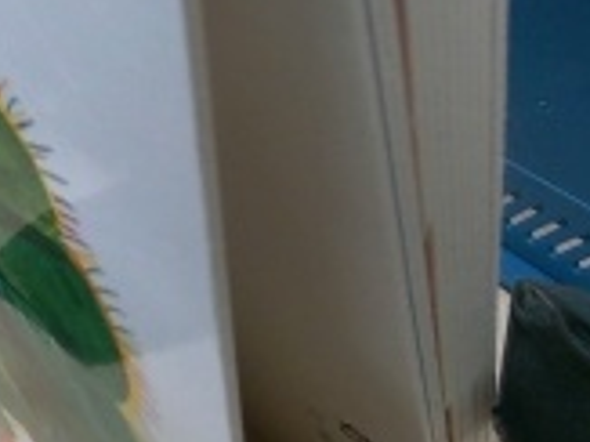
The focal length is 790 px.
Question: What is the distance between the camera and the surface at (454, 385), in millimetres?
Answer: 90 millimetres.

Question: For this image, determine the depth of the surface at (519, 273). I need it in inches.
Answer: 7.8 inches.

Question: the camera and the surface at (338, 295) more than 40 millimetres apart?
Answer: Yes.

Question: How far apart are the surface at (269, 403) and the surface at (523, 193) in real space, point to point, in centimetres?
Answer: 7.7 centimetres.

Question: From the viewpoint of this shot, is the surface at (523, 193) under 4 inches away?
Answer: No.

